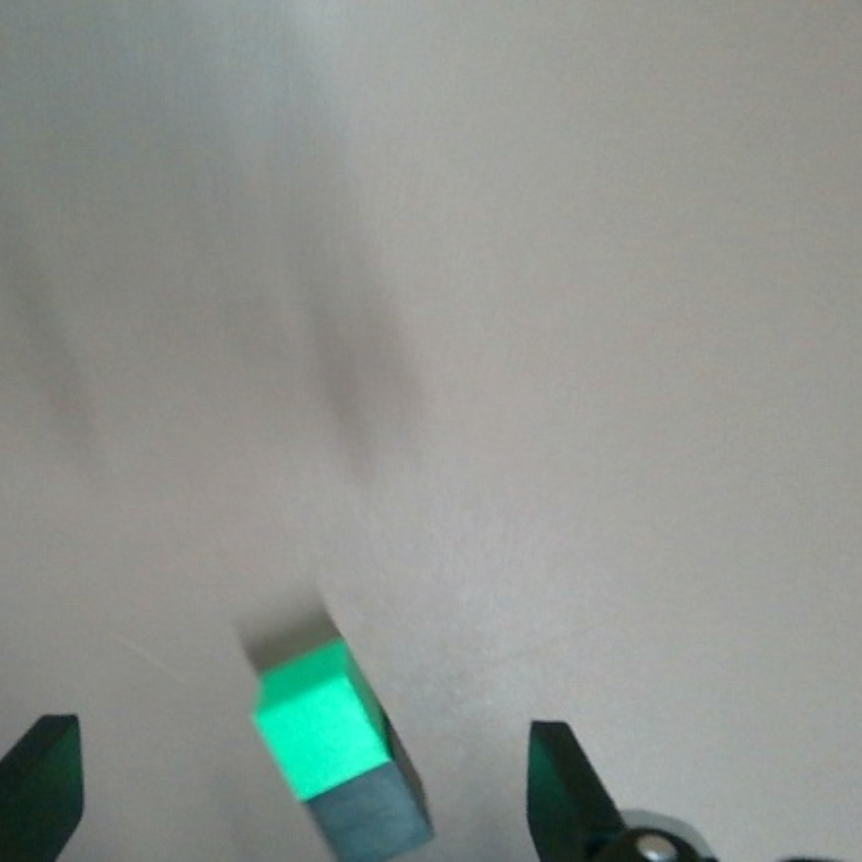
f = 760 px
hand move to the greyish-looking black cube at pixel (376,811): 1.8 centimetres to the right, 7.0 centimetres down, 10.9 centimetres forward
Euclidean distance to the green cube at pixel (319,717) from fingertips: 9.5 centimetres
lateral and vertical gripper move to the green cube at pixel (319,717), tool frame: 0.1 centimetres to the left, 2.6 centimetres down
